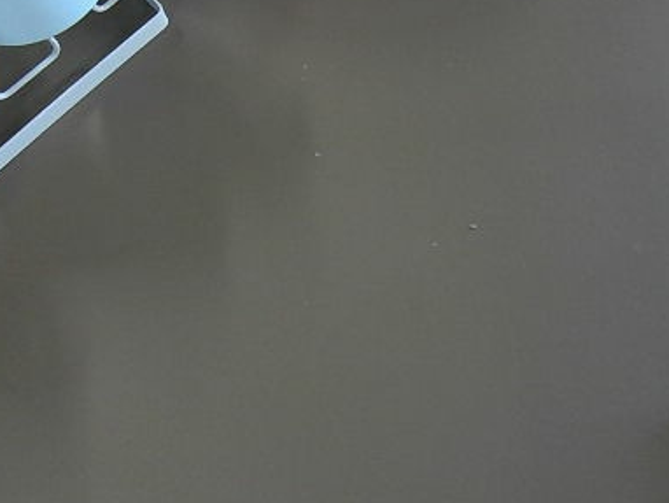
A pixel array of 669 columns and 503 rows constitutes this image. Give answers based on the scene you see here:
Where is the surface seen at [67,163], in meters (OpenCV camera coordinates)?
(-0.143, -0.047, 0.438)

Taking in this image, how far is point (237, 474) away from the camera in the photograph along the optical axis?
398 millimetres

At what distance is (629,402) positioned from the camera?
0.40 metres

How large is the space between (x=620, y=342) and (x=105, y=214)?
271 mm

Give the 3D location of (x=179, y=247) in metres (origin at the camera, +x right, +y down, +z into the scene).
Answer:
(-0.080, -0.002, 0.424)

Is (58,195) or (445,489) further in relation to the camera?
(58,195)

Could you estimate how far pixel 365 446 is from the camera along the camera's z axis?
15.67 inches

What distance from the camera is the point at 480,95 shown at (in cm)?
43.7

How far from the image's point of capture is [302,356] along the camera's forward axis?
409 millimetres

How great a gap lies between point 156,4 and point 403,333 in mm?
227

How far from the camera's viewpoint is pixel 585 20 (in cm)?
44.4

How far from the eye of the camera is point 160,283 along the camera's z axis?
16.56 inches

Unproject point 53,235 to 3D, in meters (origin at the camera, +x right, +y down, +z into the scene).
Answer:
(-0.147, -0.008, 0.429)

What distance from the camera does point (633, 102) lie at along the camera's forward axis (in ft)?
1.42

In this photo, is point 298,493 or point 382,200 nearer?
point 298,493

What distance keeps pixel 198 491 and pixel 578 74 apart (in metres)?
0.29

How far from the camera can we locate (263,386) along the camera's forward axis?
40.6cm

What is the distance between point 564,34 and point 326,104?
13.8cm

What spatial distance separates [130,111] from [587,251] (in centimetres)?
25.4

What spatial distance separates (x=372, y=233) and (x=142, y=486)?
0.17 metres
